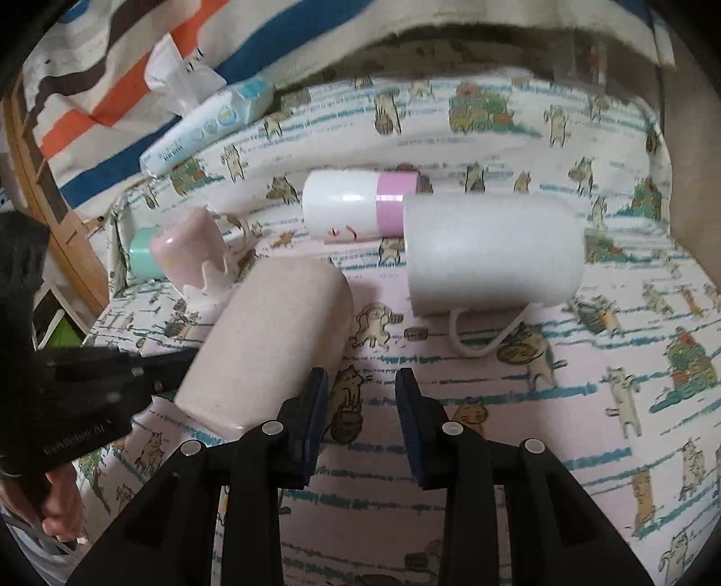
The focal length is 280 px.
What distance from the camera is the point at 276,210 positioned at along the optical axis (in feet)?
1.16

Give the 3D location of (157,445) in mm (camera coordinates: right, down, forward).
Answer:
(-166, 115, 159)

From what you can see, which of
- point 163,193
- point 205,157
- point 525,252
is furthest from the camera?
point 163,193

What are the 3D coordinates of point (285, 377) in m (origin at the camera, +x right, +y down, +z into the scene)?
(-0.032, 0.032, 0.114)

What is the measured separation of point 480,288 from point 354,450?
0.376 ft

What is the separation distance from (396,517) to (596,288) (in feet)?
0.74

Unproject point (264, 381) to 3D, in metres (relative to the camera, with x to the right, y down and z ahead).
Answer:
(-0.041, 0.033, 0.110)

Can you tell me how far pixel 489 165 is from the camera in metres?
0.27

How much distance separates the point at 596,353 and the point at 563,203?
10.1 centimetres

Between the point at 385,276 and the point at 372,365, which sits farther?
the point at 385,276

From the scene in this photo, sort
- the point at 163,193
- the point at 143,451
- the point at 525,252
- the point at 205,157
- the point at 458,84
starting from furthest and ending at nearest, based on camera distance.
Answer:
the point at 163,193 → the point at 205,157 → the point at 458,84 → the point at 143,451 → the point at 525,252

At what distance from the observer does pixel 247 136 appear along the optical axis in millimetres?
275

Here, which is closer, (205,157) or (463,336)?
(463,336)

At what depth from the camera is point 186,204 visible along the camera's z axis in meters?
0.36

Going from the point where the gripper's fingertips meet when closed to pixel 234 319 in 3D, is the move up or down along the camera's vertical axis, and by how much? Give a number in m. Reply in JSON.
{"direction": "up", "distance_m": 0.028}

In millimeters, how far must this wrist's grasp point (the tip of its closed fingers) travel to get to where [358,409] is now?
38

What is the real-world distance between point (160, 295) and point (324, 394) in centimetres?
37.7

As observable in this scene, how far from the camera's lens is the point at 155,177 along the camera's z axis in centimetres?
31.0

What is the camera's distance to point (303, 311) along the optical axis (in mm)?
137

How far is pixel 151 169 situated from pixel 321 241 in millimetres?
307

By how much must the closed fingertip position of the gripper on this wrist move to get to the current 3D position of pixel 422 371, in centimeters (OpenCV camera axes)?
(3.7, 0.5, 3.6)

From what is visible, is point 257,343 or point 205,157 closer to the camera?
point 257,343

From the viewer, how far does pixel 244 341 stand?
124 mm

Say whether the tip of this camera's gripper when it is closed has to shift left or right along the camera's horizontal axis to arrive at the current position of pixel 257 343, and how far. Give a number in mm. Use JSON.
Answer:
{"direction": "left", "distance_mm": 49}

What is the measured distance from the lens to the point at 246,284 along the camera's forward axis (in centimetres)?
15.5

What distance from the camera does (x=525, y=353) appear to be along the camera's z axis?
0.500 ft

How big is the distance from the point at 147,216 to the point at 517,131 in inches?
22.65
